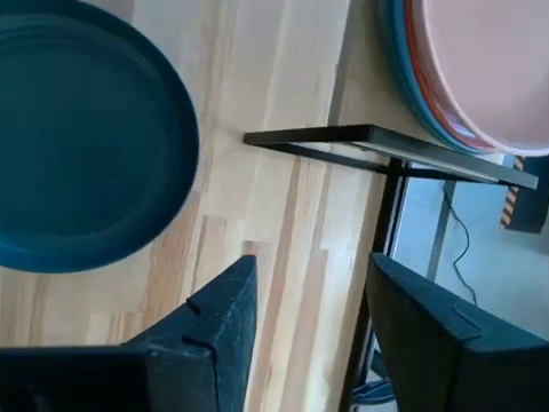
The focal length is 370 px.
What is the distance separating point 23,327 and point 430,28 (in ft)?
1.204

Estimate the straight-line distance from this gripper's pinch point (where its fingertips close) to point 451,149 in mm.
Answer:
187

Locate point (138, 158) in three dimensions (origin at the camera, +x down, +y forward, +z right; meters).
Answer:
(-0.040, 0.314, -0.114)

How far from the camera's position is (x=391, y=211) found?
1.528ft

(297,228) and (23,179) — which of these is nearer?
(23,179)

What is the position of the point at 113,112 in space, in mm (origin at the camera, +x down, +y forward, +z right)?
(-75, 299, -129)

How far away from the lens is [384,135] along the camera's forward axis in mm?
219

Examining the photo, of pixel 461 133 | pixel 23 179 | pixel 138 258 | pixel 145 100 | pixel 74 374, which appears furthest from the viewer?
pixel 138 258

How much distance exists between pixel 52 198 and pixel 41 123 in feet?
0.188

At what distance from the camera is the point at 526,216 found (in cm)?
229.9

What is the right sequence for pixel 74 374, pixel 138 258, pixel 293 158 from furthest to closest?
pixel 293 158 > pixel 138 258 > pixel 74 374

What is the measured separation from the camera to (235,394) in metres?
0.072

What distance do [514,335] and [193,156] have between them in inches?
11.28

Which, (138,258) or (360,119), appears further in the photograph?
(138,258)

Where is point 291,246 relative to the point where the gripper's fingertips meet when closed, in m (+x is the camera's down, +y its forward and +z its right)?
(0.027, 0.309, 0.007)

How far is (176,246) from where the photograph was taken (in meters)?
0.354

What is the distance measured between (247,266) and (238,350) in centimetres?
2.5

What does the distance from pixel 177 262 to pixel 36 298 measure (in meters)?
0.118

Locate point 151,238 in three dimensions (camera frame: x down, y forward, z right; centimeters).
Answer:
(2.7, 30.8, -10.2)

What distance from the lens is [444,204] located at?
1.880 meters

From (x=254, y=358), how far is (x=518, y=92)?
35.8 centimetres

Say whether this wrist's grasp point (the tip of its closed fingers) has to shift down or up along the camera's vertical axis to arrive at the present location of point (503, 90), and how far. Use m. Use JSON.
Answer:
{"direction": "up", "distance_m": 0.097}

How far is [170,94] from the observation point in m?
0.307

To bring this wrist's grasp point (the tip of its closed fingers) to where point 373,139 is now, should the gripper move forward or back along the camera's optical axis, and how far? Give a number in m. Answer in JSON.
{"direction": "forward", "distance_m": 0.105}

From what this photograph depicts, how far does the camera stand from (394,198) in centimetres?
46.5

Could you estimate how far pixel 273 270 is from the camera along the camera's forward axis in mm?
412

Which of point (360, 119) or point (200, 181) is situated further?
point (200, 181)
